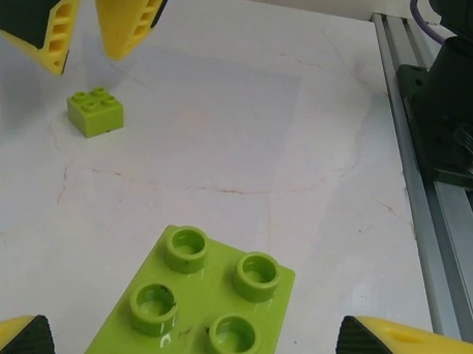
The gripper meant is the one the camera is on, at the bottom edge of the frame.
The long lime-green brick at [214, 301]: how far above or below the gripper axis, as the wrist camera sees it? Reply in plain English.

Shift 1.1 centimetres up to line up.

